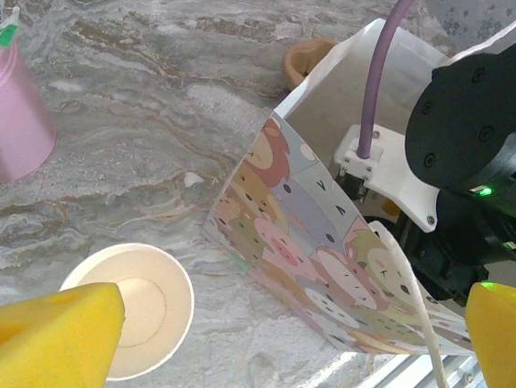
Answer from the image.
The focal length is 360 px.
On a slide of this picture viewed from its printed side, which way from the unlidded cup seen at (22, 121) is the paper cup seen at (154, 286), left or right?
right

As the camera sees it, on which side, left or right, is the paper cup seen at (154, 286) free to be touched without a sideways swipe also catching the unlidded cup seen at (22, 121)?
right

